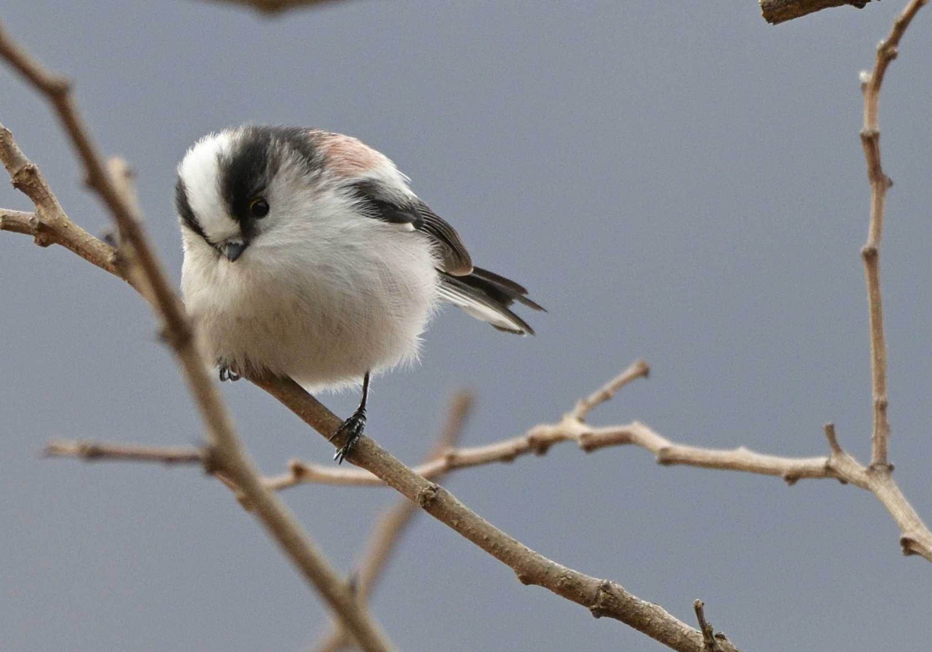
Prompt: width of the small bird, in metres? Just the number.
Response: 0.052

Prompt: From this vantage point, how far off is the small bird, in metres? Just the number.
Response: 0.314

